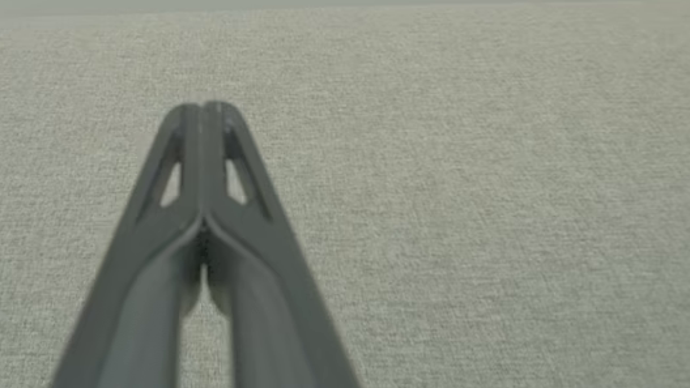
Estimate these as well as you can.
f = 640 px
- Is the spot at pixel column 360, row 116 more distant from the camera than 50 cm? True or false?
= False
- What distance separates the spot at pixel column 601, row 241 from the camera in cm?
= 30.6
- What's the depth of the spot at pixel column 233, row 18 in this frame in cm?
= 45.2
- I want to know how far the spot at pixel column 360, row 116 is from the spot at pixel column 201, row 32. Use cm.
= 14.8
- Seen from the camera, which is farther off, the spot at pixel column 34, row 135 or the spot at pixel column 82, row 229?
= spot at pixel column 34, row 135
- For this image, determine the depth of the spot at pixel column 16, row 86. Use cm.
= 35.6
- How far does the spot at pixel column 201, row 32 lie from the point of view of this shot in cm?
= 43.2
